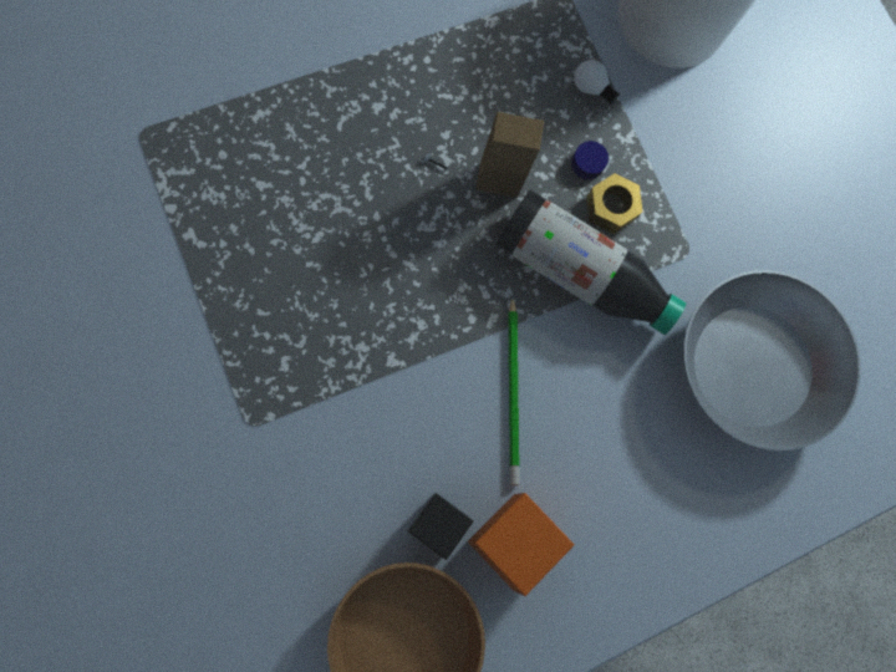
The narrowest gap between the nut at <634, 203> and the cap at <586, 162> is 0.8 centimetres.
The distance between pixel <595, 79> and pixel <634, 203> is 10.8 centimetres.
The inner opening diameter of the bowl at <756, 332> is 13.4 centimetres.
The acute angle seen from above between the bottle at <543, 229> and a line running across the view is 32°.
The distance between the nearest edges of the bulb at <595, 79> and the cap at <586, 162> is 3.7 centimetres.
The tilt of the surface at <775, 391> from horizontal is 0°.
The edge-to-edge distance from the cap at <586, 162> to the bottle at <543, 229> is 4.6 centimetres.
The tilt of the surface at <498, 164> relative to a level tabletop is 90°.
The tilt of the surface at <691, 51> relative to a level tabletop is 89°.
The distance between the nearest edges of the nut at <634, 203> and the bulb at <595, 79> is 6.4 centimetres.
